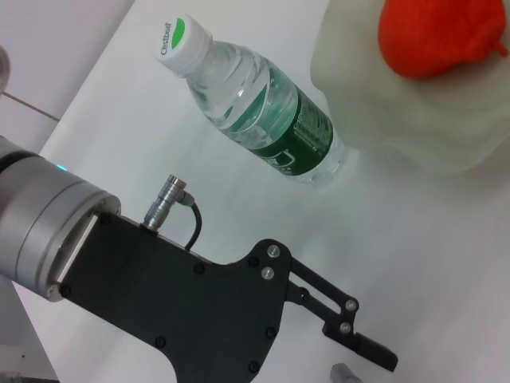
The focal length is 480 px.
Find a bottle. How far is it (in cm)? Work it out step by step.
Position in the image: (252, 103)
Edge pixels: (223, 133), (275, 66)
Span in the image = √((275 − 223)² + (133 − 66)²) = 85 px
Actual span ≈ 5.7 cm
Distance = focal length × actual span ÷ span in the image = 480 × 5.7 ÷ 85 = 32.2 cm
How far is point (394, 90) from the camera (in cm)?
37.8
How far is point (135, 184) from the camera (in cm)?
55.8
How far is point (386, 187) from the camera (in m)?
0.367
